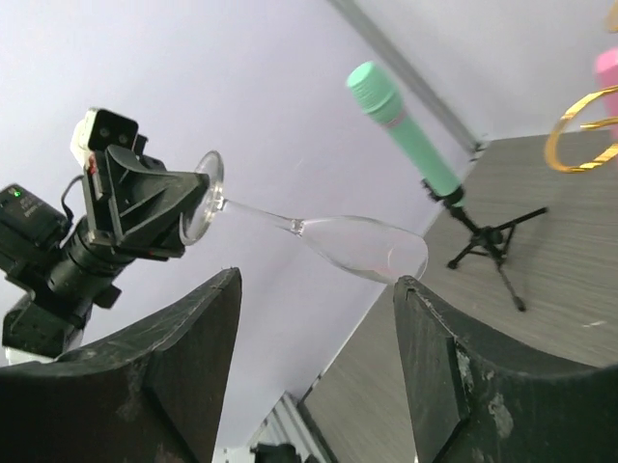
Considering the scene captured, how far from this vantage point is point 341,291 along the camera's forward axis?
92.9cm

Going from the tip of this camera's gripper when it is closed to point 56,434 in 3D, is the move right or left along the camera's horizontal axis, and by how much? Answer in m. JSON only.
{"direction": "left", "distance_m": 0.034}

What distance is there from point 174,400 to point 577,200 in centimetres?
70.6

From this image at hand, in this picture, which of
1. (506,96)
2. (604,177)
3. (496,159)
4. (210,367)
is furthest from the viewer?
(496,159)

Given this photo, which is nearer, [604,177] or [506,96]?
[604,177]

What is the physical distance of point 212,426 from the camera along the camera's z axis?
114mm

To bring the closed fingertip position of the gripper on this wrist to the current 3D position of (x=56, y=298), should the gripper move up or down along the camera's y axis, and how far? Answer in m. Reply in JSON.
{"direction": "down", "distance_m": 0.048}

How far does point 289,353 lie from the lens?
3.005ft

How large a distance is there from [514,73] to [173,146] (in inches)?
24.88

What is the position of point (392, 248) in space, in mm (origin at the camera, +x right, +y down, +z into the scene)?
(72, 15, 359)

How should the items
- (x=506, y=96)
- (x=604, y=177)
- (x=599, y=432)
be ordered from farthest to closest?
(x=506, y=96)
(x=604, y=177)
(x=599, y=432)

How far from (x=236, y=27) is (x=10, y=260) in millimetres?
593

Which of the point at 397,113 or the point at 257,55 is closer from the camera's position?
the point at 397,113

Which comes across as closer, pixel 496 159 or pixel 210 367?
pixel 210 367

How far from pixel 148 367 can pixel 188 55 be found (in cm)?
80.6

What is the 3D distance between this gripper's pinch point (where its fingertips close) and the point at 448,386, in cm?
7.3

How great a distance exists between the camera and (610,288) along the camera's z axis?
49.9 cm

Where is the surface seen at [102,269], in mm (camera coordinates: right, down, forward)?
(-188, 35, 386)

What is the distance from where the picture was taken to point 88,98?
2.396 feet

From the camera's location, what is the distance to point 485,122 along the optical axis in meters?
0.902

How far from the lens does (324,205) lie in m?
0.895

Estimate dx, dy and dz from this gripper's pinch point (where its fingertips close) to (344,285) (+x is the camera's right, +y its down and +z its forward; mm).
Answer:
(77, 102, 780)

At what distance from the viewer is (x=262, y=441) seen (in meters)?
0.878

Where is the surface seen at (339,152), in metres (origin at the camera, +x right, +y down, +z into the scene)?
(0.066, -0.168, 0.892)

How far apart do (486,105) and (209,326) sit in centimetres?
88.4

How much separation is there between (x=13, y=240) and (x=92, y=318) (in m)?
0.458

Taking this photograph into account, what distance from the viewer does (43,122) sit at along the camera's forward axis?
0.713m
